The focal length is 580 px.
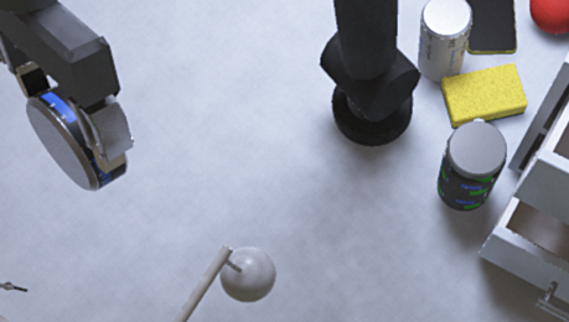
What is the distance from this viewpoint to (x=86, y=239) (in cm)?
85.4

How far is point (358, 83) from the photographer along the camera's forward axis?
705 mm

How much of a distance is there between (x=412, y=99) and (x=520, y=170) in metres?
0.178

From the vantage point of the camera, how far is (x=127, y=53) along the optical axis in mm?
952

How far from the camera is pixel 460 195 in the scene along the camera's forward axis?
70.6 cm

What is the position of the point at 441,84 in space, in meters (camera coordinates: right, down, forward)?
(0.226, -0.110, 0.824)

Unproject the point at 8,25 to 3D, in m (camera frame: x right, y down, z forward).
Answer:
(-0.174, -0.085, 0.414)

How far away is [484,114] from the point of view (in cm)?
78.5

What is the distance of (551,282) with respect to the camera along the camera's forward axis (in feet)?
2.155

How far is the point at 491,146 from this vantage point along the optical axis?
25.50 inches

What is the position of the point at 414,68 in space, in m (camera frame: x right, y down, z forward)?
(0.158, -0.112, 0.701)

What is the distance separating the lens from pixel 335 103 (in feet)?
2.701

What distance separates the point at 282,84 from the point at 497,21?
33.5 cm

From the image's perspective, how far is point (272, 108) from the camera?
2.878 ft
